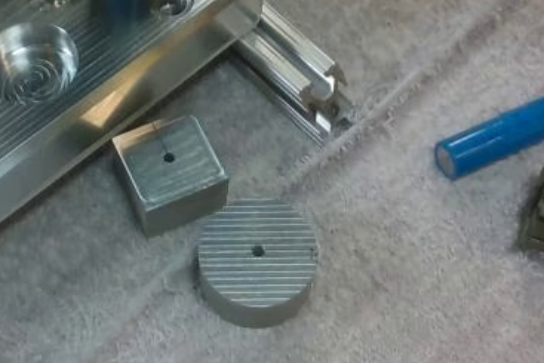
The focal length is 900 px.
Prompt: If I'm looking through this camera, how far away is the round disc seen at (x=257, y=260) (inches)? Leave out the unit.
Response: 14.7

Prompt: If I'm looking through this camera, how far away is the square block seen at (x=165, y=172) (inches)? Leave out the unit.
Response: 15.4

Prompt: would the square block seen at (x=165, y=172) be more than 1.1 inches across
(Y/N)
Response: Y

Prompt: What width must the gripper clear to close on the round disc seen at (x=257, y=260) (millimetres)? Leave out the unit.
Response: 49

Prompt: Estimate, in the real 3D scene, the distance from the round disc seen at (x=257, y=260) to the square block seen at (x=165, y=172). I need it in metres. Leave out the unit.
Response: 0.056

